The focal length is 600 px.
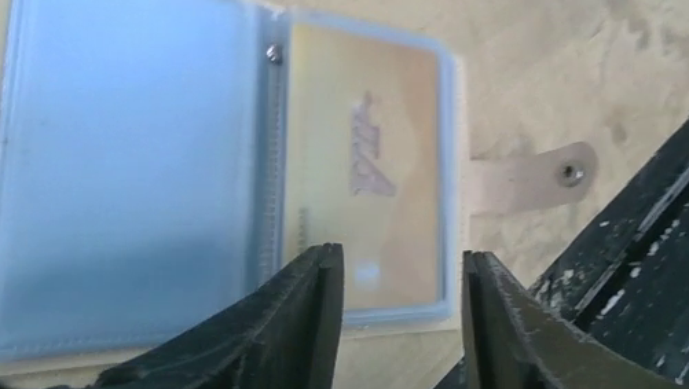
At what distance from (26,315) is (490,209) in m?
0.157

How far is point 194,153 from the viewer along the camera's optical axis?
17.0 centimetres

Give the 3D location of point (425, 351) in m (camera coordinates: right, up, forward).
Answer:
(0.030, -0.056, 0.213)

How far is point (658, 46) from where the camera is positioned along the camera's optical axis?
308mm

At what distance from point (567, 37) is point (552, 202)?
8.1cm

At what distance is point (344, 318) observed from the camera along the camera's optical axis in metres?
0.188

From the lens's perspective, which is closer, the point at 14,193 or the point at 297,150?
the point at 14,193

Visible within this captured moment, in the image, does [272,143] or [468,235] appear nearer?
[272,143]

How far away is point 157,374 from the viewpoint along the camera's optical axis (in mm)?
76

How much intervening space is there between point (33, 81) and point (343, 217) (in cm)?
9.0

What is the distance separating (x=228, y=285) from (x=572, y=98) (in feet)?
0.592

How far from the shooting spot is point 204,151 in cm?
17.1

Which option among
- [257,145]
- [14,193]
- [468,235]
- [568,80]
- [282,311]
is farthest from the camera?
[568,80]

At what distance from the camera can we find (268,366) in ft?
0.278

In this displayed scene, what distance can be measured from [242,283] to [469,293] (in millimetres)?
76

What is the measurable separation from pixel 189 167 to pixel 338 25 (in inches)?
2.52

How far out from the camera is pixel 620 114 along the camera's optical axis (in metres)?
0.286

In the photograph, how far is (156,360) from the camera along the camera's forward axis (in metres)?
0.083

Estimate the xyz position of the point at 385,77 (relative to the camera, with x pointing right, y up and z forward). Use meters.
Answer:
(0.014, 0.038, 0.193)

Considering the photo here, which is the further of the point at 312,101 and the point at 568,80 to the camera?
the point at 568,80

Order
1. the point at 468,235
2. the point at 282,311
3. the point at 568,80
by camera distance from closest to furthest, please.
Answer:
the point at 282,311 → the point at 468,235 → the point at 568,80

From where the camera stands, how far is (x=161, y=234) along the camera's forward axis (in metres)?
0.164

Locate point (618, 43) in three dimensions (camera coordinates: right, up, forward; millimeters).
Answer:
(142, 79, 288)
